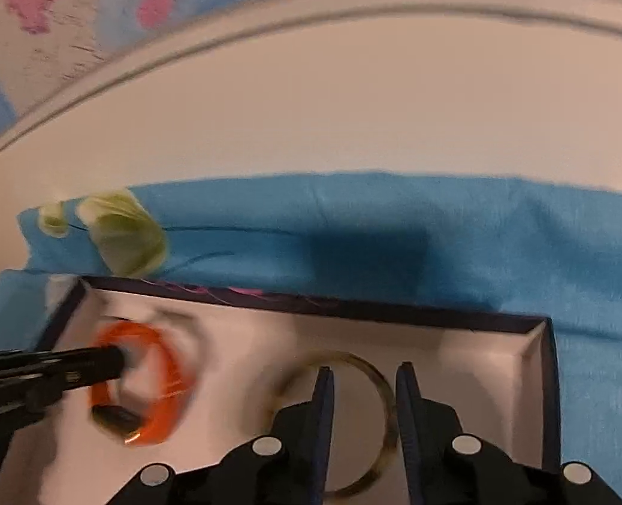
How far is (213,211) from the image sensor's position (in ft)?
0.82

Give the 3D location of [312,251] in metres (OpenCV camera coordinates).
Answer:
(0.001, 0.000, 0.225)

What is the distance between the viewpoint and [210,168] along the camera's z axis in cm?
25.0

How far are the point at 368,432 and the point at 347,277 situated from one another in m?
0.10

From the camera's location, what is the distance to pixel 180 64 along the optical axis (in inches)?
7.84

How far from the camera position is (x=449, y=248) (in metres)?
0.19

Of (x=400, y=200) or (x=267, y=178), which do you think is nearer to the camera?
(x=400, y=200)

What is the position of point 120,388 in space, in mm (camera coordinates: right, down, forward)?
(-112, 73, 179)

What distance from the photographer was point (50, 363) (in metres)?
0.13

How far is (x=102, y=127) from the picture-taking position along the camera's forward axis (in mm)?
258

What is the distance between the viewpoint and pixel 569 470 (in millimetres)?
54

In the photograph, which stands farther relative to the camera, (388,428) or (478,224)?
(478,224)

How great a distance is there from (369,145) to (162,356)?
0.518 ft

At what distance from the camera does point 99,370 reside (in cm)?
15.2

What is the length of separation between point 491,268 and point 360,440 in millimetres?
116

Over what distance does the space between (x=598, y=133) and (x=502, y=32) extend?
7.2cm

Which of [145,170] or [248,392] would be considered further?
[145,170]
